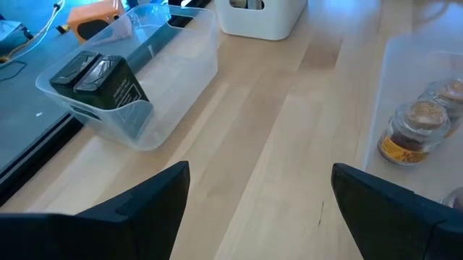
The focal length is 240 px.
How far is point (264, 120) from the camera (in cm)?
28.8
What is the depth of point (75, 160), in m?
0.283
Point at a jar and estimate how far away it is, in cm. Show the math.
Pixel: (418, 126)
Opposite edges: (394, 163), (435, 101)
Size in the image = √((435 - 394)² + (163 - 101)²) = 74 px
True size ≈ 6.4 cm
Distance = focal length × true size / size in the image = 240 × 6.4 / 74 = 20.8 cm
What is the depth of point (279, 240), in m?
0.203
